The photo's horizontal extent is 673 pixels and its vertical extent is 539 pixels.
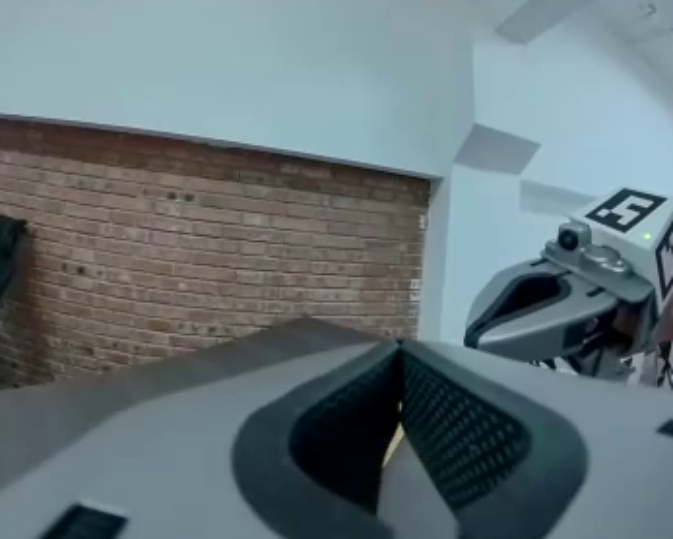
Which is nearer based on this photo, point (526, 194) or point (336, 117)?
point (336, 117)

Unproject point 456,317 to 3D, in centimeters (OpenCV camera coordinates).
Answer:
(50.3, 21.9, 120.3)

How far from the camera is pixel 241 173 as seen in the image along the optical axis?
113.9 cm

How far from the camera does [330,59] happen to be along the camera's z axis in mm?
977

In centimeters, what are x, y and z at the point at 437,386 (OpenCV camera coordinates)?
(3.2, 4.0, 9.3)

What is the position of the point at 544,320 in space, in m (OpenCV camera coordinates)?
(0.129, 0.039, 0.162)

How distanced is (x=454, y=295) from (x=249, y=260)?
0.86 meters

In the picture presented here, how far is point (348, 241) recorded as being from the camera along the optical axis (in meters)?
1.27

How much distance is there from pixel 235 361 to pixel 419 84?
1.25 meters

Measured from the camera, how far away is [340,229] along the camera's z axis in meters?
1.25

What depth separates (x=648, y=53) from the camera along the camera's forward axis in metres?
1.24

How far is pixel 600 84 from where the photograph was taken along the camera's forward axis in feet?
4.13

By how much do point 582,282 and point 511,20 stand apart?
1320 mm

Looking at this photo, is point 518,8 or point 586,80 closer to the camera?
point 518,8

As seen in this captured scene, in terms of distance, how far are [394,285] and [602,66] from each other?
2.23m

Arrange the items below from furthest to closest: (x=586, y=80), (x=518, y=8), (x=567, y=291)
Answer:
(x=586, y=80) > (x=518, y=8) > (x=567, y=291)

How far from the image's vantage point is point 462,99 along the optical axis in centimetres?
98.5

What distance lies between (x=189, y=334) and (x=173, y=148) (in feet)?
2.46

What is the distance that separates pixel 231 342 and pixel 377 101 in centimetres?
103.6

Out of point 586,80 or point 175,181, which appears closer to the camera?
point 175,181

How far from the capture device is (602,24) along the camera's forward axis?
3.913 ft

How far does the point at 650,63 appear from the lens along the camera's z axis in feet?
4.37

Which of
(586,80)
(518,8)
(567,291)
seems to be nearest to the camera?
(567,291)
